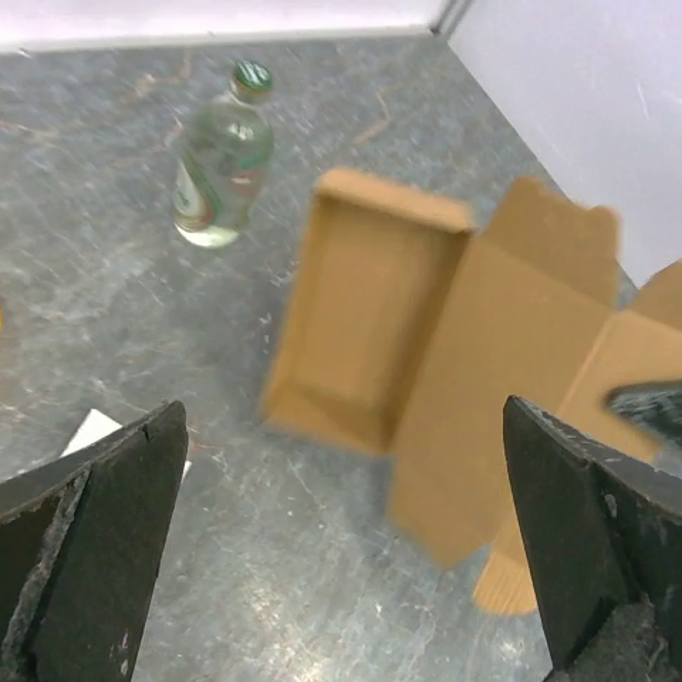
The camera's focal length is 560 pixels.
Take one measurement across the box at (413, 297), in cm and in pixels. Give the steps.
Physical size ≈ 20.0 cm
Endpoints: (311, 217), (583, 431)
Apparent size = √((583 − 311)² + (431 − 217)²) = 346 px
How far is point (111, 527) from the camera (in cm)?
10.2
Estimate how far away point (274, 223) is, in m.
0.540
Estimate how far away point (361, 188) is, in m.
0.328
